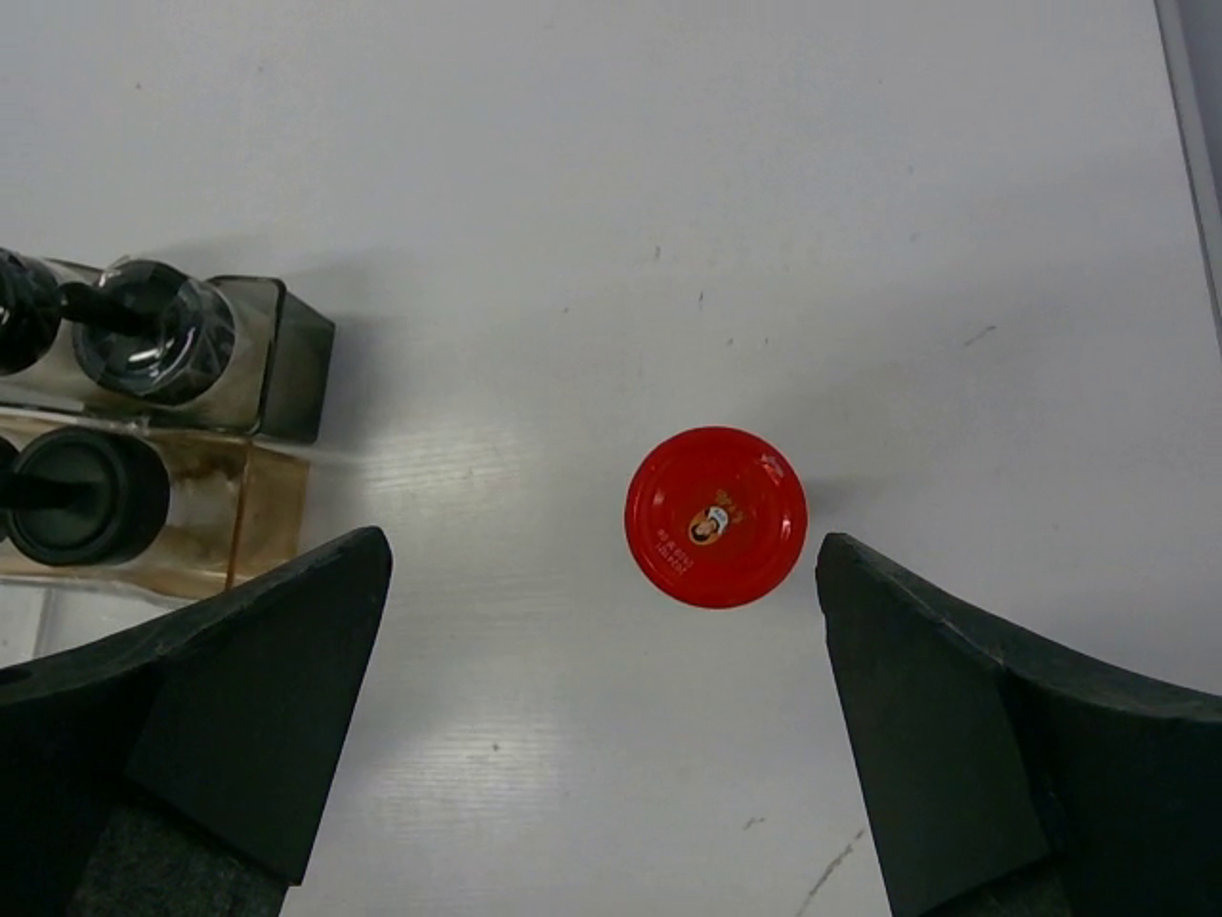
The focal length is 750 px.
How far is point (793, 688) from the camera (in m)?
0.390
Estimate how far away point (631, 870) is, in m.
0.386
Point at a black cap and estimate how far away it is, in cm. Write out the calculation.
Position in the image: (107, 526)
Endpoints: (87, 430), (87, 564)
Apparent size = 564 - 430 = 134 px
Physical size: about 5.7 cm
Depth = focal length * physical size / apparent size = 750 * 5.7 / 134 = 31.9 cm
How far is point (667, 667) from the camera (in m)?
0.397
